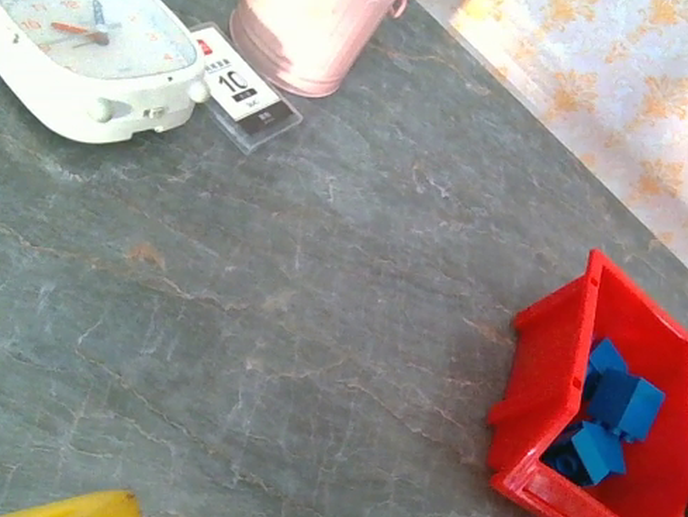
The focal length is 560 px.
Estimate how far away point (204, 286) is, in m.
0.30
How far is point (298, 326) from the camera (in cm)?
32.4
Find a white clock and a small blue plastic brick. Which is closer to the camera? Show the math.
White clock: pixel (89, 50), depth ≈ 28.1 cm
Small blue plastic brick: pixel (626, 403), depth ≈ 37.9 cm
Depths: 28.1 < 37.9
Closer to the camera: white clock
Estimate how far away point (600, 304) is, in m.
0.42
